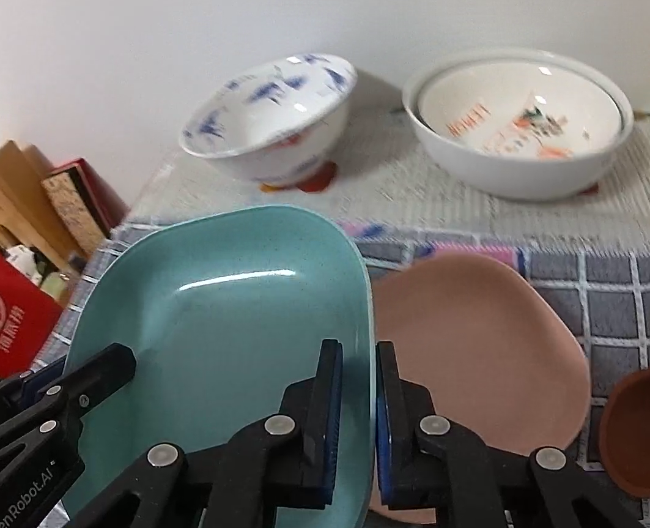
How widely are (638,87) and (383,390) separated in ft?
1.455

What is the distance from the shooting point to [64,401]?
105 mm

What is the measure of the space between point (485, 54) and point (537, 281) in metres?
0.245

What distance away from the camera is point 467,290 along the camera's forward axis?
0.725 ft

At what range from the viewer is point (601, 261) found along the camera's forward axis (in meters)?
0.208

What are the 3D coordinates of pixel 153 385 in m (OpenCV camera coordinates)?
(-0.079, 0.055, 0.154)

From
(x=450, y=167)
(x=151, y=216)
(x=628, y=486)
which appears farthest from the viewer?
(x=151, y=216)

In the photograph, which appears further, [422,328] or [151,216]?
[151,216]

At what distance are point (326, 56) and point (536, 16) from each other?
0.227 m

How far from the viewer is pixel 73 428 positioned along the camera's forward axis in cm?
9.8

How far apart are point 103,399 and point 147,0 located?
461 millimetres

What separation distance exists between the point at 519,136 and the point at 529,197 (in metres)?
0.093

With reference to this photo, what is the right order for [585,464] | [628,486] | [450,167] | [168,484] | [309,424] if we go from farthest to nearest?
[450,167] > [585,464] > [628,486] > [309,424] > [168,484]

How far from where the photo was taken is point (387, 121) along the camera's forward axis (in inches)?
15.41

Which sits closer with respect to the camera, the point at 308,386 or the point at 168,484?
the point at 168,484

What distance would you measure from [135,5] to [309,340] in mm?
486

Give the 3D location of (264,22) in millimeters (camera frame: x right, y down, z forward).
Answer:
(-74, -272, 361)

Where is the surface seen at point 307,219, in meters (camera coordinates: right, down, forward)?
(-0.007, -0.018, 0.148)

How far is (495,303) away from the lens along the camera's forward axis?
0.210 metres

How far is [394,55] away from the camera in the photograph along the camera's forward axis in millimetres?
360

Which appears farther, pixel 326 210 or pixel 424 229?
pixel 326 210

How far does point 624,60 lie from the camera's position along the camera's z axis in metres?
0.263

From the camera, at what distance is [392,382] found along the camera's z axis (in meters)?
0.094
